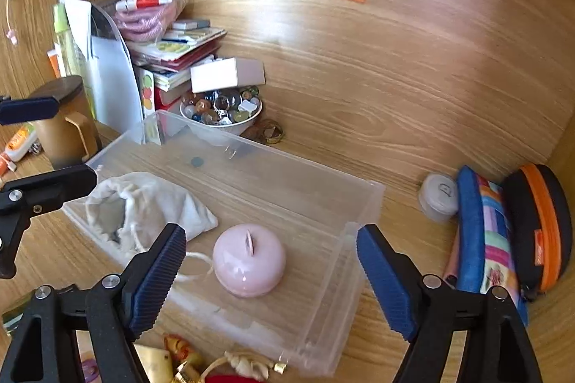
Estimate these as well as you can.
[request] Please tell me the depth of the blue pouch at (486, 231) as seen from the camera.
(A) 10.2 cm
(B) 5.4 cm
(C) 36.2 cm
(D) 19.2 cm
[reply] (D) 19.2 cm
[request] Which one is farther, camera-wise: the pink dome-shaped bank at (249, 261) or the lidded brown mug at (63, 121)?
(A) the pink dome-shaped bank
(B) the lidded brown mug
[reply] (B) the lidded brown mug
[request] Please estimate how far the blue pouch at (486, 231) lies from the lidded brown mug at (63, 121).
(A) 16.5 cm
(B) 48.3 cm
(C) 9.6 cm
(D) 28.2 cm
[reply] (B) 48.3 cm
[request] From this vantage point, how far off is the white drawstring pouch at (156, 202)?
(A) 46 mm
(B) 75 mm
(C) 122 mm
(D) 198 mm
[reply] (D) 198 mm
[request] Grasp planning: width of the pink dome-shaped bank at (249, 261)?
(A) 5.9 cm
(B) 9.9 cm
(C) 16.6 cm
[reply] (A) 5.9 cm
